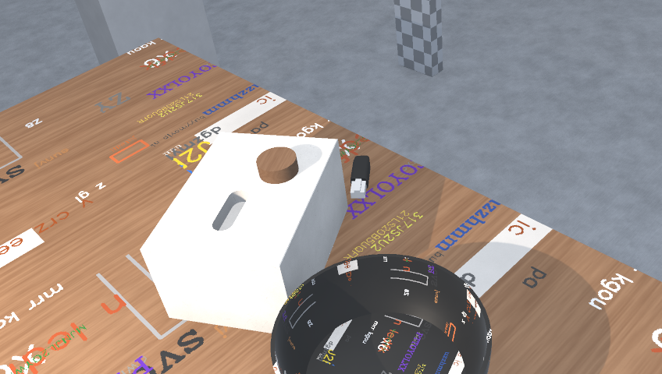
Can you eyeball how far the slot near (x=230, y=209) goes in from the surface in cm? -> approx. 1.1 cm
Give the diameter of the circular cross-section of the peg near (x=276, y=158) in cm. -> approx. 2.9 cm
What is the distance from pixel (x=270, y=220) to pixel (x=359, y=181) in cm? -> approx. 13.0 cm
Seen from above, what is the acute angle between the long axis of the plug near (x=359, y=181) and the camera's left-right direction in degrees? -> approx. 83°
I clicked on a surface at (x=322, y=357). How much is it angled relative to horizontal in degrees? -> approx. 0°
